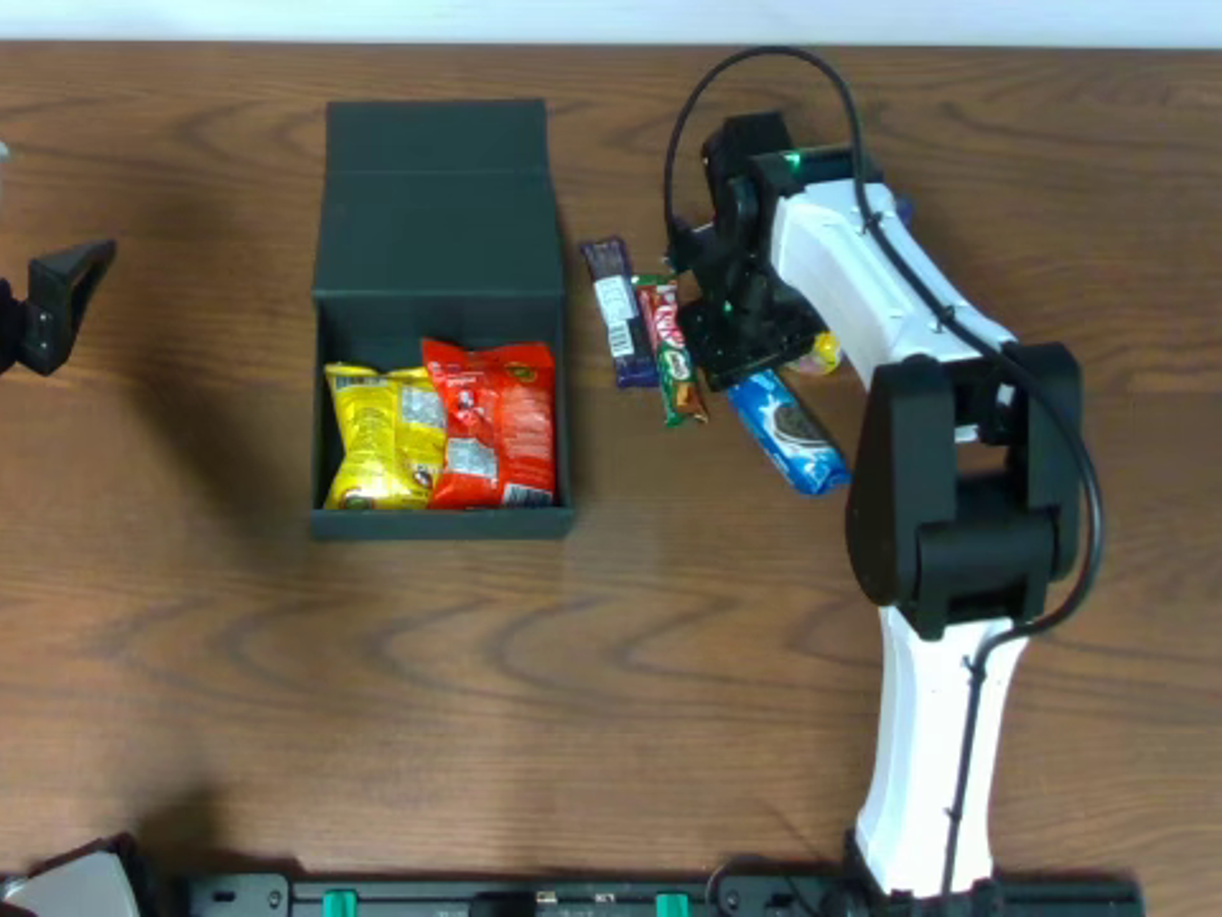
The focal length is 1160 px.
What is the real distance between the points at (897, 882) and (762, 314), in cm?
37.5
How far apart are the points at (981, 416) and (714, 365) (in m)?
0.30
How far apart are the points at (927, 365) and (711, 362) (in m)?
0.32
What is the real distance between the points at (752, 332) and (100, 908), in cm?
56.4
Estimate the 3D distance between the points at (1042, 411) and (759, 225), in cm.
23.6
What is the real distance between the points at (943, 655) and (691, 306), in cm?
37.4
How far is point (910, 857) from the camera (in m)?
0.65
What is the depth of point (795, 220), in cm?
67.5
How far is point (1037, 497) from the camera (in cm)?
55.0
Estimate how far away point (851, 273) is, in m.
0.62
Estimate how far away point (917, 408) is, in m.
0.53
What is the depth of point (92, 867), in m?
0.65
